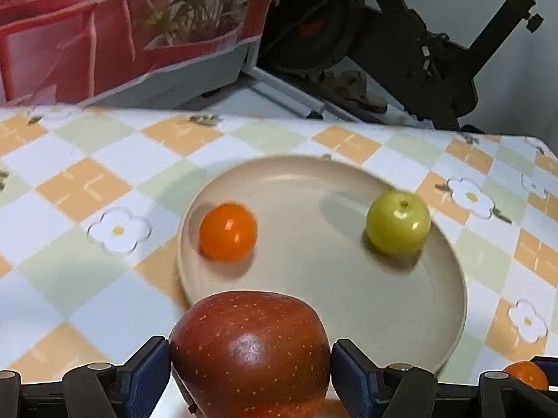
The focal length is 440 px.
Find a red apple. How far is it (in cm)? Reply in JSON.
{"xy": [249, 353], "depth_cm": 13.1}
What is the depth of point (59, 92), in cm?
79.9
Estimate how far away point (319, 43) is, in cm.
124.0
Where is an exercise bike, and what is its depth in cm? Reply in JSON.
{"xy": [321, 20], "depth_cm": 118.5}
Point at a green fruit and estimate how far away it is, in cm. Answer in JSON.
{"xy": [399, 217], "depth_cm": 29.6}
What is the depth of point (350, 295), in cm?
29.1
